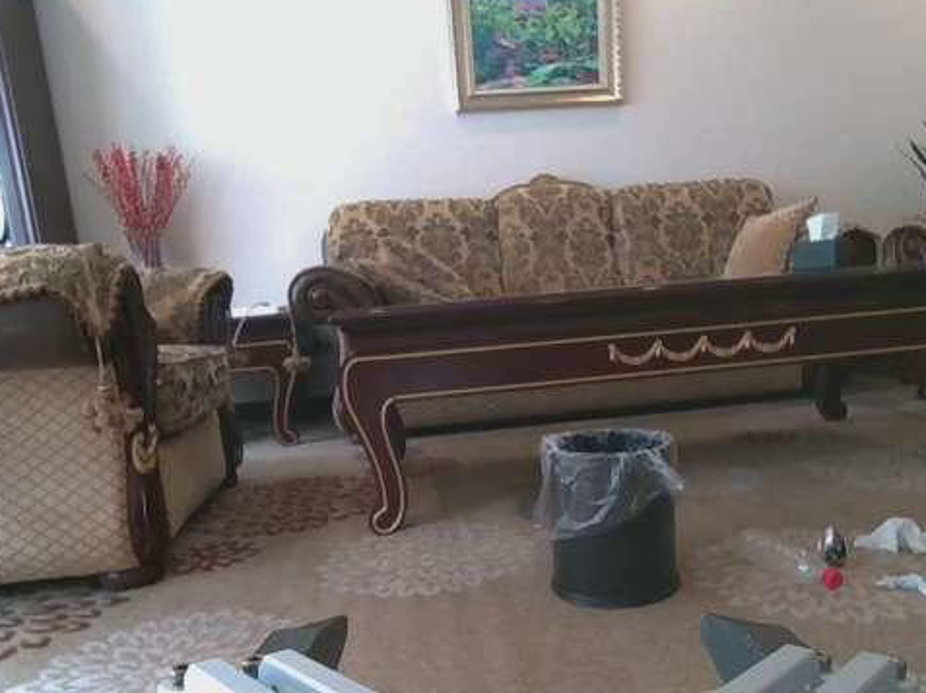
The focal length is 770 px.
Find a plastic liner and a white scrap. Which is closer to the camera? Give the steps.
Plastic liner: at (602, 472), depth: about 120.8 cm
White scrap: at (899, 532), depth: about 139.0 cm
Compare the depths: 120.8 < 139.0
Closer to the camera: plastic liner
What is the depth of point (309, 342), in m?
2.963
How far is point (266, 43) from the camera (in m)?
3.363
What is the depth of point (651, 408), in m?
2.981
